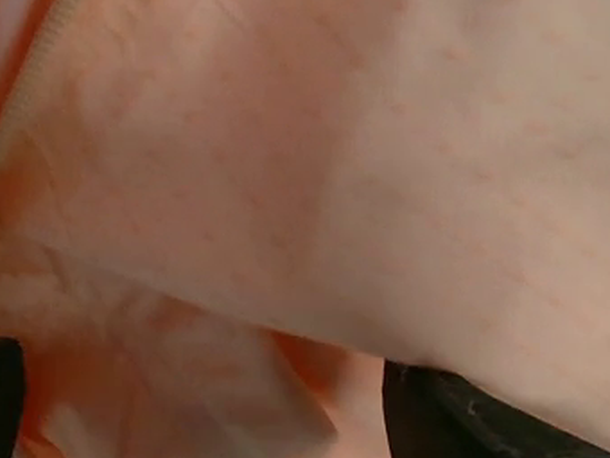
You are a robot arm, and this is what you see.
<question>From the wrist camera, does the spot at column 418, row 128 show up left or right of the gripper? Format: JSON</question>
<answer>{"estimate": "right"}</answer>
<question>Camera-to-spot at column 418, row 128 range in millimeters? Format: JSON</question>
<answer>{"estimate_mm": 132}</answer>
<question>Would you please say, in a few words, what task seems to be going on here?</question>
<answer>Possibly handling or folding cloth</answer>
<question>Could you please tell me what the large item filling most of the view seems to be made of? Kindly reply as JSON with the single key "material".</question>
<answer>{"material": "fabric"}</answer>
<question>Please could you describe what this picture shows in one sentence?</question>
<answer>A close-up, slightly blurry view of pale pinkish-peach fabric with soft folds and faint small marks, with dark gripper parts visible along the lower edge.</answer>
